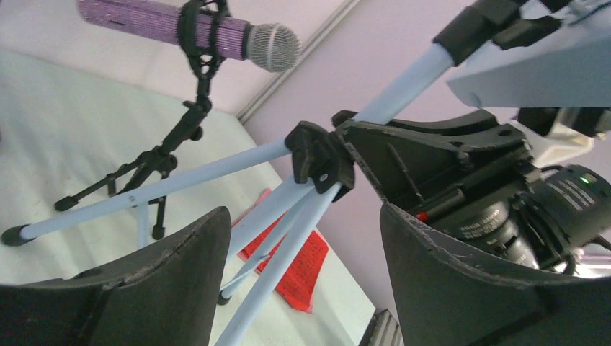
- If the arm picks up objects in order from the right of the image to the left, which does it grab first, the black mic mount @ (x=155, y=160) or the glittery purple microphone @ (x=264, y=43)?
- The glittery purple microphone
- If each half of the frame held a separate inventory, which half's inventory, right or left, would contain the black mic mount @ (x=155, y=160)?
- Left
